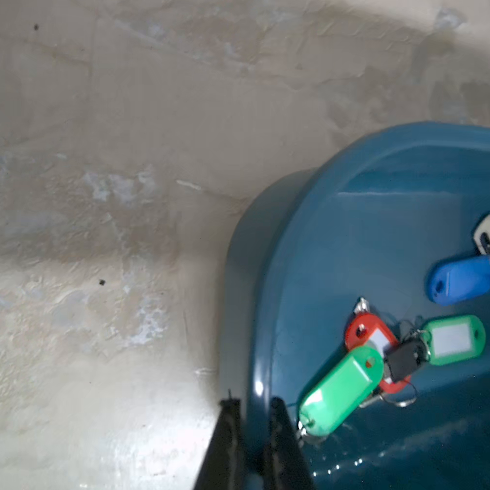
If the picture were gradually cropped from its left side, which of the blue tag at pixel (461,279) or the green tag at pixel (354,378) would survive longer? the blue tag
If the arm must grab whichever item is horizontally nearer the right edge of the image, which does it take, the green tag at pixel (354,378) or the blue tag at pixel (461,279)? the blue tag
